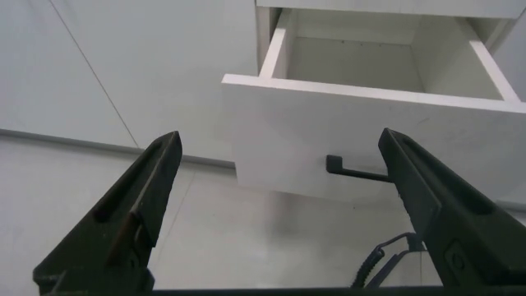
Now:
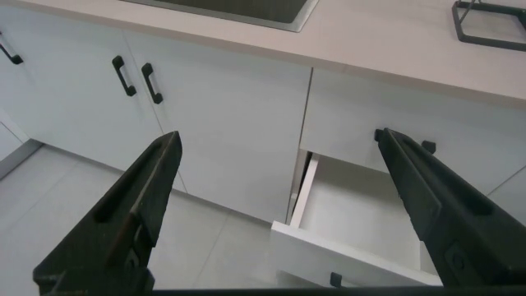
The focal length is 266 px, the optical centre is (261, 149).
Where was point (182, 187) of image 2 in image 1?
[130, 142]
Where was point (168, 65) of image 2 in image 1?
out of view
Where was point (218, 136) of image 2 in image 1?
[144, 19]
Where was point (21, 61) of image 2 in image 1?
out of view
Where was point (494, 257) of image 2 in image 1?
on the gripper
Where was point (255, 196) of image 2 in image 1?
[218, 124]
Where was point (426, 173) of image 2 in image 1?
on the gripper
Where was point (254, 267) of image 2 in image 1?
[234, 226]
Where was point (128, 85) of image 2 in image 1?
out of view
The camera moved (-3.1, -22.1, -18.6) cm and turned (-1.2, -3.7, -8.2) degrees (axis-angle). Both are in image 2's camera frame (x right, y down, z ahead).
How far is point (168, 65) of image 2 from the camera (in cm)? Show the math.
Match in image 1: out of view, so can't triangulate
Estimated depth: about 51.8 cm
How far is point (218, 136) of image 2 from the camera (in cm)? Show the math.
Match in image 1: (144, 19)
Lens distortion: small
Without the rotation = (144, 19) rotated by (1.2, 3.7, 8.2) degrees = (182, 1)
Disparity in y = 1 - 136 = -135 px
Pixels from centre = 1 - 149 = -148 px
Depth = (focal length * move down - pixels from centre * move ahead) / disparity = (266 * (-22.1) - (-148) * (-18.6)) / (-135) = (-5878.6 - 2752.8) / (-135) = -8631.4 / (-135) = 63.9 cm
